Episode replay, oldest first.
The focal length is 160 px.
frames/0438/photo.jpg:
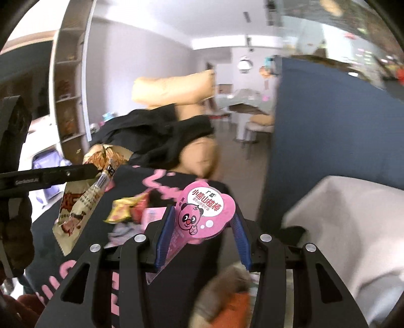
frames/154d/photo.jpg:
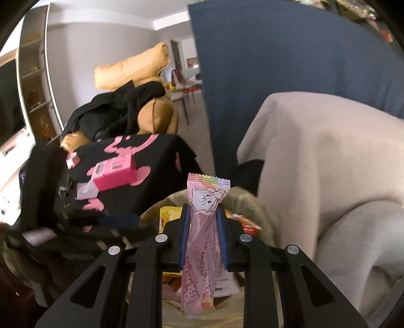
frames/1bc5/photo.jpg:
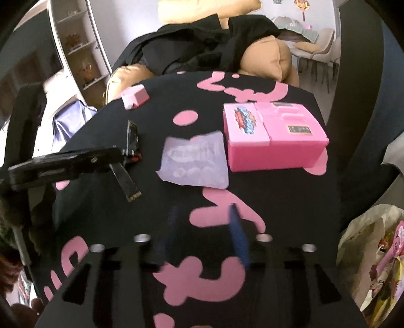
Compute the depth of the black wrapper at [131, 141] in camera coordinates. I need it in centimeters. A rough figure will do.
around 20 cm
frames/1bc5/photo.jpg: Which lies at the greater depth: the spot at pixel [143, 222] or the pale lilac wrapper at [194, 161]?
the pale lilac wrapper at [194, 161]
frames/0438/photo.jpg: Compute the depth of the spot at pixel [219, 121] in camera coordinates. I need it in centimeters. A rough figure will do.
around 384 cm
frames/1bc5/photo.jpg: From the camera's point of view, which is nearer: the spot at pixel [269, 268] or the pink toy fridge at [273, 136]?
the spot at pixel [269, 268]
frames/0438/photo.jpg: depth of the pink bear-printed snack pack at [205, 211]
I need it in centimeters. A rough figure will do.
around 11 cm
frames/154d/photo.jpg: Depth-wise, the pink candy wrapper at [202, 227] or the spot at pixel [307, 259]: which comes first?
the spot at pixel [307, 259]
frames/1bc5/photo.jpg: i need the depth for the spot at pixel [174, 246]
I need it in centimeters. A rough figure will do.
around 12 cm
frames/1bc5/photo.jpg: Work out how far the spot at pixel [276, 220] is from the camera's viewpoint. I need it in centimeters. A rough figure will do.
around 13 cm
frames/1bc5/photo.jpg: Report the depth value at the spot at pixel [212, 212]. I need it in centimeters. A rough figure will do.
around 14 cm
